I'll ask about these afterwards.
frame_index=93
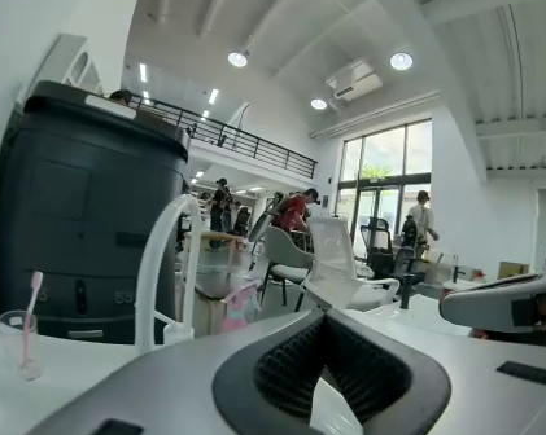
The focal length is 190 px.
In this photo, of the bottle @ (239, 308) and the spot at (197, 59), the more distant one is the spot at (197, 59).
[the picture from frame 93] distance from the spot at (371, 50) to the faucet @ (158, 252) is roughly 20 feet
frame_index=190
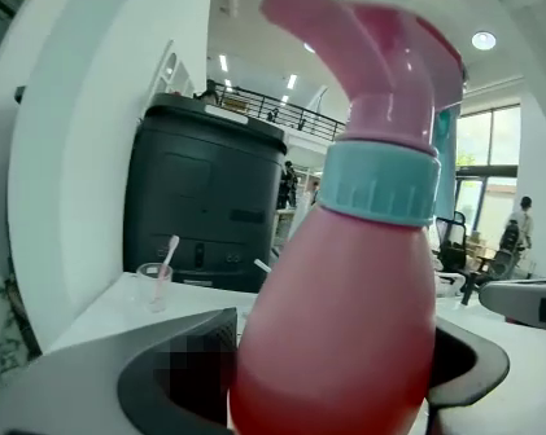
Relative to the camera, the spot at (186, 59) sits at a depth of 6 feet.
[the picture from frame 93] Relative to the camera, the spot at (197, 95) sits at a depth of 17 feet.
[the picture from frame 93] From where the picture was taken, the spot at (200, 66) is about 16 feet away.
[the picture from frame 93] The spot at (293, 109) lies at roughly 22 feet from the camera.
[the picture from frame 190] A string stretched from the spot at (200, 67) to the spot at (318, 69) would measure 14 feet.
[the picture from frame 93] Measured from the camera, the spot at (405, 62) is 10 feet away.
